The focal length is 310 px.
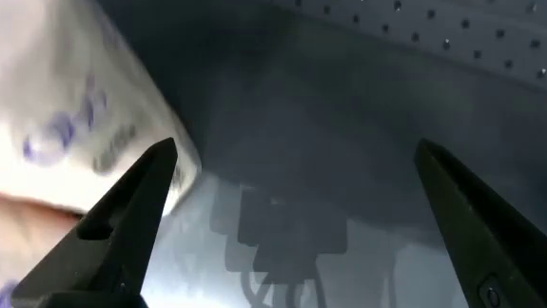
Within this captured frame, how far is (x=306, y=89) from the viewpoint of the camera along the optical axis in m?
0.25

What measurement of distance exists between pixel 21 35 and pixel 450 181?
0.12 m

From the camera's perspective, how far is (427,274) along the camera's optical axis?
20.3 cm

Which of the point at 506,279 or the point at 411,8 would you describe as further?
the point at 411,8

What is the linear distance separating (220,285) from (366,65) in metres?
0.20

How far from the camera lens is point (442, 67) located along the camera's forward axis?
10.02 inches

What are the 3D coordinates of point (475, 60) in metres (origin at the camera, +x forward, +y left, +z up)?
(0.243, -0.155, 0.072)

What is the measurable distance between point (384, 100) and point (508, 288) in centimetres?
19.2

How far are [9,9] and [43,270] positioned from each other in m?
0.06

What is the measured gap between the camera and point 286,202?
0.22 meters

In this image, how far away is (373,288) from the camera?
0.20 meters

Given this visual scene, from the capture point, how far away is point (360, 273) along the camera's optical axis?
0.20m

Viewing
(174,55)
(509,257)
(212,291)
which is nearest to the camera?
(509,257)

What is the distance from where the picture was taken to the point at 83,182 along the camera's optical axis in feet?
0.40

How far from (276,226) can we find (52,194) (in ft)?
0.42

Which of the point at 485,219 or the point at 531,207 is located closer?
the point at 485,219

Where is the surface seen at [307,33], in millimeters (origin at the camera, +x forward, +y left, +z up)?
(263, -29, 101)

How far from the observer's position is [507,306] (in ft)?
0.23

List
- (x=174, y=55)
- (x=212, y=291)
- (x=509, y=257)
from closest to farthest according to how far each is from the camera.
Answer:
(x=509, y=257) → (x=212, y=291) → (x=174, y=55)

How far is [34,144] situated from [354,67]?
0.22 m

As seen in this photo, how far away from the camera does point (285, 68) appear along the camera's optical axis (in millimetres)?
253

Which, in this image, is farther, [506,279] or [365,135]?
[365,135]

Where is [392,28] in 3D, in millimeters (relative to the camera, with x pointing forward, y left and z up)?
(246, -93, 98)
